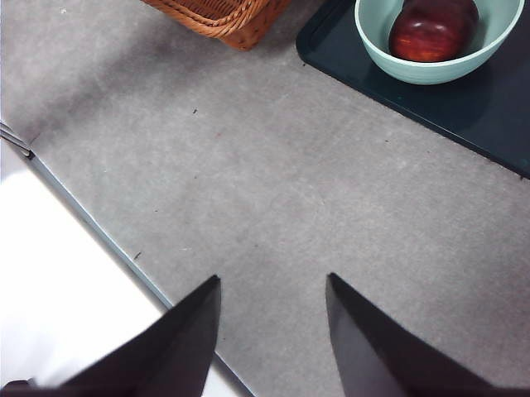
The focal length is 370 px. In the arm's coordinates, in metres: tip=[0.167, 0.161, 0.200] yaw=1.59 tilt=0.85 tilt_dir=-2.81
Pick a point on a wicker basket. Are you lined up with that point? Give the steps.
Wicker basket: at (238, 22)
Going straight down, the gripper lands at: (348, 332)
Gap right in the image ≈ -0.068 m
Gap up in the image ≈ 0.256 m
Image right, in the arm's axes = (cos(yaw), sin(yaw)) = (cos(1.59), sin(1.59)) = (-0.019, 1.000)
Image up, in the arm's axes = (-sin(yaw), cos(yaw)) = (-1.000, -0.019)
Move = gap right × image right + gap up × image up = -0.068 × (-0.019, 1.000) + 0.256 × (-1.000, -0.019) = (-0.255, -0.073) m
New position = tip + move = (0.167, 0.161) + (-0.255, -0.073) = (-0.088, 0.088) m
Length of the move = √((-0.255)² + (-0.073)²) = 0.265 m
Lined up (within 0.02 m)? 0.265 ≥ 0.02, so no
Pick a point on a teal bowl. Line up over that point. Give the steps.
Teal bowl: at (376, 16)
Going straight down, the gripper lands at: (348, 332)
Gap right in the image ≈ 0.049 m
Gap up in the image ≈ 0.252 m
Image right, in the arm's axes = (cos(yaw), sin(yaw)) = (cos(1.59), sin(1.59)) = (-0.019, 1.000)
Image up, in the arm's axes = (-sin(yaw), cos(yaw)) = (-1.000, -0.019)
Move = gap right × image right + gap up × image up = 0.049 × (-0.019, 1.000) + 0.252 × (-1.000, -0.019) = (-0.253, 0.044) m
New position = tip + move = (0.167, 0.161) + (-0.253, 0.044) = (-0.086, 0.205) m
Length of the move = √((-0.253)² + 0.044²) = 0.257 m
Lined up already (within 0.02 m)? 0.257 ≥ 0.02, so no
